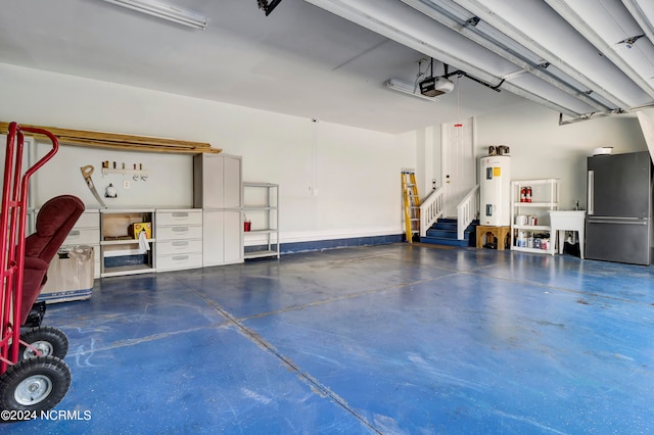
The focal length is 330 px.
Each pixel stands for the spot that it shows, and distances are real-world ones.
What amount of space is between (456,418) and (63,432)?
1914 millimetres

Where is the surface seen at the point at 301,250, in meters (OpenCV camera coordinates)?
(-0.57, 0.76, 7.50)

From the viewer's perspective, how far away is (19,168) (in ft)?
5.90

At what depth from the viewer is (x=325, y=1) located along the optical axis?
249 centimetres

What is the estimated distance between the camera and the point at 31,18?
341 centimetres

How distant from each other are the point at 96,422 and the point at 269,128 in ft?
19.6

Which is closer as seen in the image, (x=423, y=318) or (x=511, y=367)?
(x=511, y=367)

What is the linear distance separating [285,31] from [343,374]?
3479mm

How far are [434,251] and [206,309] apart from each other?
548 cm

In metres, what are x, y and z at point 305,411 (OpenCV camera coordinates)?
(-0.11, 1.01, 1.72)

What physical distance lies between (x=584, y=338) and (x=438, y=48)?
2.91 m

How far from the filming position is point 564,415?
169 centimetres

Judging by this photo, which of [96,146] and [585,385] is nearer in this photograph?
[585,385]

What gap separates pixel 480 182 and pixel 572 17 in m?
5.74

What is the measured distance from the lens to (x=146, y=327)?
9.53 feet

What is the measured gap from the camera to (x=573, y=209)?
22.8 ft

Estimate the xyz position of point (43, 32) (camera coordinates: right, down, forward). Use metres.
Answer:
(-3.17, -2.07, 3.67)

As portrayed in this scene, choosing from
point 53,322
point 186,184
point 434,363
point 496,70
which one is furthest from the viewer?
point 186,184

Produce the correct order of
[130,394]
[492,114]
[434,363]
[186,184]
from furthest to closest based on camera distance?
[492,114]
[186,184]
[434,363]
[130,394]

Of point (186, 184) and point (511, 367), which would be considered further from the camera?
point (186, 184)

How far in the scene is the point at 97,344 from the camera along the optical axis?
2.54 m

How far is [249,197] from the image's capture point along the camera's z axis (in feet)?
22.0

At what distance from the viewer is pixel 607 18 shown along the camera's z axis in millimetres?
2789
